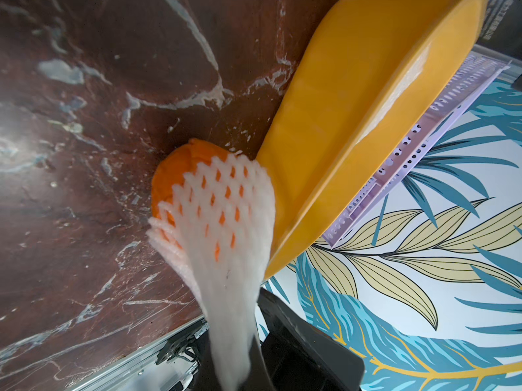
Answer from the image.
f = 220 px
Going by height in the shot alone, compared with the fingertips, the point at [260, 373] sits lower.
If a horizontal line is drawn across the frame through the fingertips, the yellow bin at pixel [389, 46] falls above it.
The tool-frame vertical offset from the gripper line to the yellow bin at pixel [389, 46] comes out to 9.9 cm up.
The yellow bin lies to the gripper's right.
